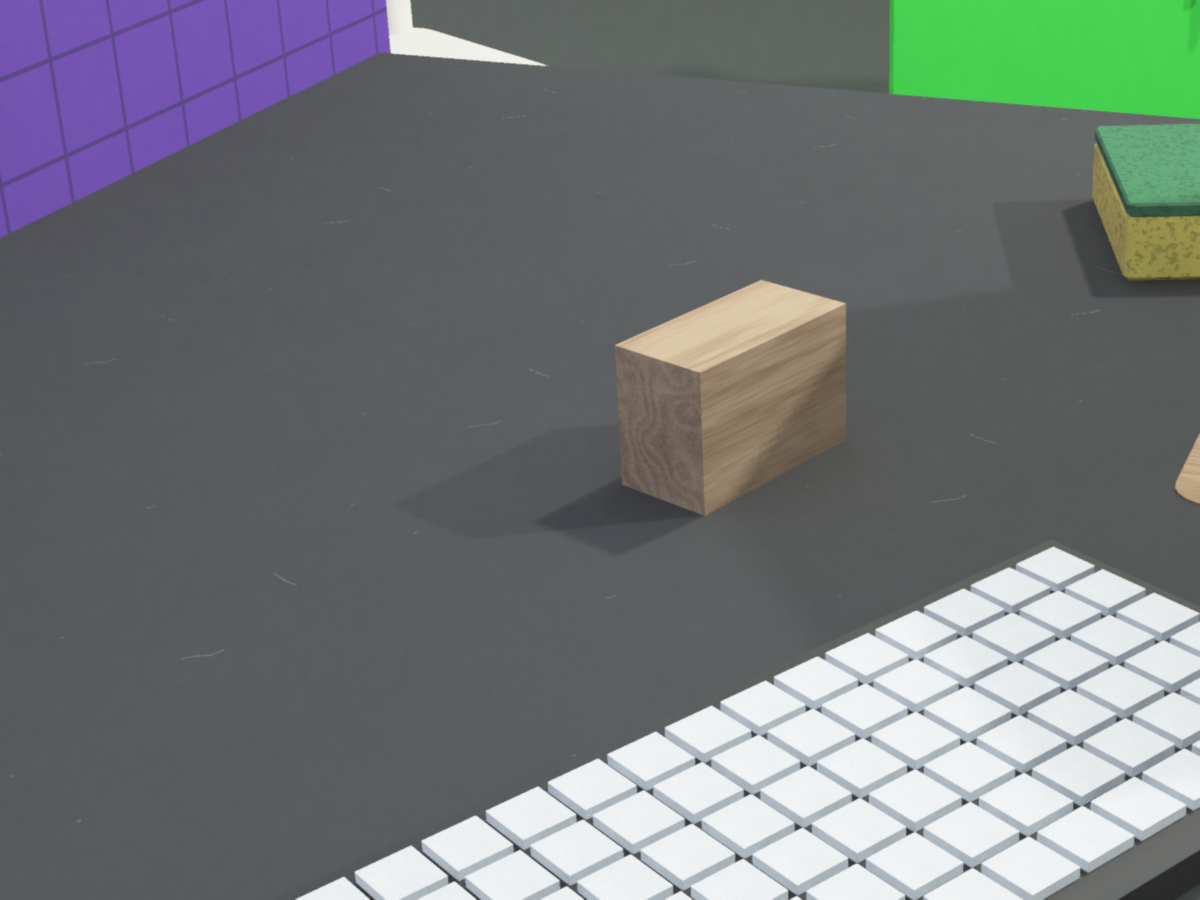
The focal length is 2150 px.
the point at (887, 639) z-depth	601 mm
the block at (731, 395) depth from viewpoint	703 mm
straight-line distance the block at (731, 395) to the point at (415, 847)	229 mm
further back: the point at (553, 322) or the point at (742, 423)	The point at (553, 322)
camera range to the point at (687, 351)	704 mm
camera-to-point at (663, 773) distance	545 mm
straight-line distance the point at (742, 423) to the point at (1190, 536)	148 mm
